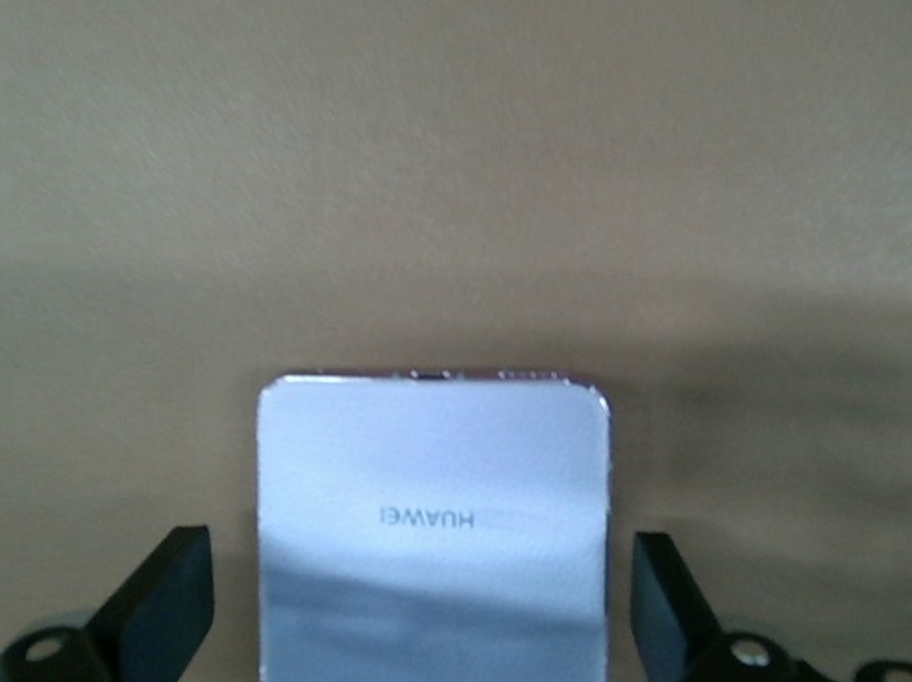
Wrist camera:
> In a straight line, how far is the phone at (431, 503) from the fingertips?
It measures 0.9 in.
